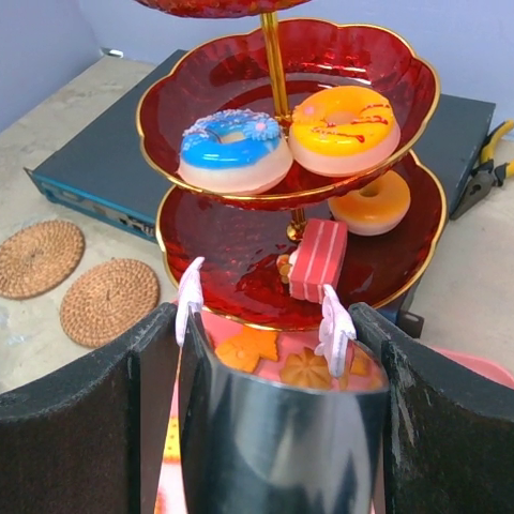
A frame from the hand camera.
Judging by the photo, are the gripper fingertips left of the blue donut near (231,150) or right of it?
right

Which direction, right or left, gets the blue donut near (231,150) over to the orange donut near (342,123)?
right

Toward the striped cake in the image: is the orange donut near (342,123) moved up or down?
down

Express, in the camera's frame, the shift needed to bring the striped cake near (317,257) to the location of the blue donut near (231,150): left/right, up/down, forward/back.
left 59 millimeters, up 60 millimeters, back 93 millimeters

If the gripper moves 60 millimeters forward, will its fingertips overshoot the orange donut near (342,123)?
no

